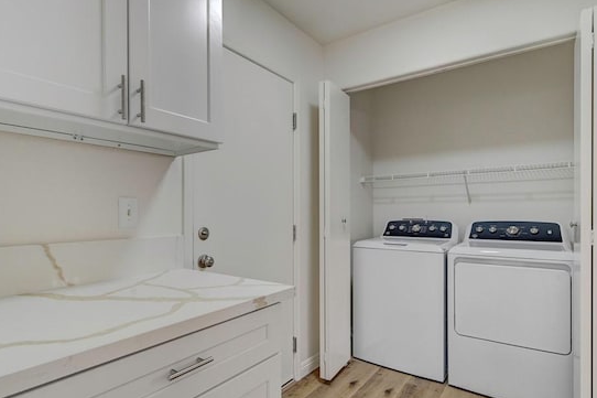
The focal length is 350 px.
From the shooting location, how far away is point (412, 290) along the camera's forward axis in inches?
94.6

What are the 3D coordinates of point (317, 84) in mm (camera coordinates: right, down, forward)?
(141, -840, 2599)

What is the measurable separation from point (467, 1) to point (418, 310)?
1.94 m

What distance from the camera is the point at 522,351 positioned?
203 centimetres

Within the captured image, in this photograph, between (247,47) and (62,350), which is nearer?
(62,350)

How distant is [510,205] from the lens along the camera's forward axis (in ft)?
8.61

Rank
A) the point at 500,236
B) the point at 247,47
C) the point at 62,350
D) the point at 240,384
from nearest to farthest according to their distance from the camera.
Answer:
the point at 62,350, the point at 240,384, the point at 247,47, the point at 500,236

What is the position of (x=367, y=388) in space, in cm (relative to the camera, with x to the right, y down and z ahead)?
(45, 123, 222)

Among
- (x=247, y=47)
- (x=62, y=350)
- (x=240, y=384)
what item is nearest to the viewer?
(x=62, y=350)

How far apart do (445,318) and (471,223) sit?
815 mm

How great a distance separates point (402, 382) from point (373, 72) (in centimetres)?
210

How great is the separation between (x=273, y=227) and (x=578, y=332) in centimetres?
161

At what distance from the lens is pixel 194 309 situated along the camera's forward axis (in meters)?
0.94

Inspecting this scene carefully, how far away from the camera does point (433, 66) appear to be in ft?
7.13

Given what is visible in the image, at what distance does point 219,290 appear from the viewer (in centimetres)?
115

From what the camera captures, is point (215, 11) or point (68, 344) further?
point (215, 11)

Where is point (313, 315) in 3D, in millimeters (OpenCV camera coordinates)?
(107, 843, 2483)

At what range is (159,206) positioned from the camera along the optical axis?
4.97 feet

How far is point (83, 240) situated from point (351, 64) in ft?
6.69

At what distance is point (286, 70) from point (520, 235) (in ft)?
6.15

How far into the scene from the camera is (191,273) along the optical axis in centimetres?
143

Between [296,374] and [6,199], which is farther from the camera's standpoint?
[296,374]

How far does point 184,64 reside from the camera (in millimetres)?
1248
